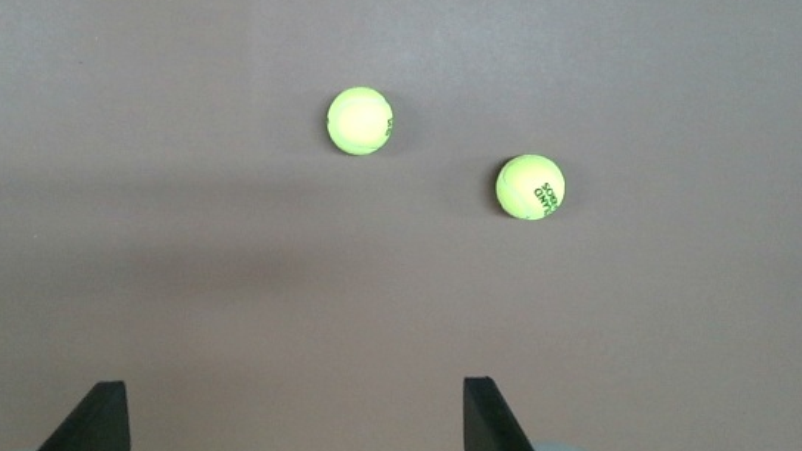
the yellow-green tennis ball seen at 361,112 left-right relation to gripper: right
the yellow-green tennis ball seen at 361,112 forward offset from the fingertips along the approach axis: 41.2 cm
